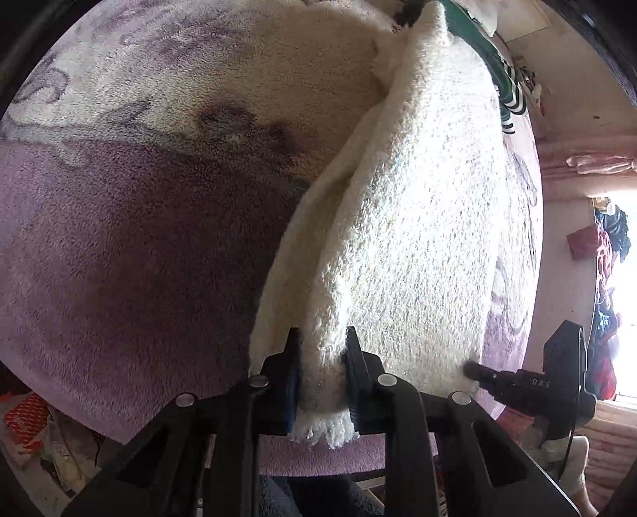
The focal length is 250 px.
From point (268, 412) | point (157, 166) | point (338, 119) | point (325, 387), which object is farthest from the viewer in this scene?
point (338, 119)

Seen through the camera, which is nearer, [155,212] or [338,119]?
[155,212]

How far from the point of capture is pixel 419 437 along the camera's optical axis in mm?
49

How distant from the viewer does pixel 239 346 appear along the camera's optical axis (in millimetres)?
163

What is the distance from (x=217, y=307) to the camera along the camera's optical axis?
156 millimetres

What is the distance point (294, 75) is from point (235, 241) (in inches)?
5.50

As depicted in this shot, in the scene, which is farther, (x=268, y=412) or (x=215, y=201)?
(x=215, y=201)

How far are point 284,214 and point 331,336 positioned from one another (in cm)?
9.9

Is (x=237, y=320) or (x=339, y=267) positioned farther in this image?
(x=237, y=320)

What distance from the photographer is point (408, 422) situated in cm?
5.5

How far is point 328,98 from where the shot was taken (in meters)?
0.159

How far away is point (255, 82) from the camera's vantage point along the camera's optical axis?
135 millimetres

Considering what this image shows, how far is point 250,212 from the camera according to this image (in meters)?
0.161

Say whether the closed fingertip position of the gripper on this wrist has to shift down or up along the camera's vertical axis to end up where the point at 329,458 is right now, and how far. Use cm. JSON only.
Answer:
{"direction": "down", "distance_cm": 16.5}

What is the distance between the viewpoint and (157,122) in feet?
0.385

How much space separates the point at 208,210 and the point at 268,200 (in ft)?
0.140

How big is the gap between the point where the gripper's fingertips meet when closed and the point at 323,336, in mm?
29

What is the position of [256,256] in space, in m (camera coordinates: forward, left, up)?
(0.165, 0.042, 0.010)

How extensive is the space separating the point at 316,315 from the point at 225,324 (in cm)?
8.5

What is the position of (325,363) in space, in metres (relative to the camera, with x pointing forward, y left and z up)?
(0.101, -0.004, -0.040)

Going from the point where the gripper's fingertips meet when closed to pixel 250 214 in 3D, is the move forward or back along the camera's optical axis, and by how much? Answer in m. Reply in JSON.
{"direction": "forward", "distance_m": 0.030}

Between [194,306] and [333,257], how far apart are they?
103 mm

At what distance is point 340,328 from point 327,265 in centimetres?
2.9

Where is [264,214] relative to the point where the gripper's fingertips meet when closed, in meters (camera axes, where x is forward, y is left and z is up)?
(0.033, 0.036, 0.075)

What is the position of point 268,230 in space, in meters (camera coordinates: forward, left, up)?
(0.166, 0.034, 0.029)

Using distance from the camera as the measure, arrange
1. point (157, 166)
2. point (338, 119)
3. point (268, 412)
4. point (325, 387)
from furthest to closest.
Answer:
point (338, 119), point (157, 166), point (325, 387), point (268, 412)

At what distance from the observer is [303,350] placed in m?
0.102
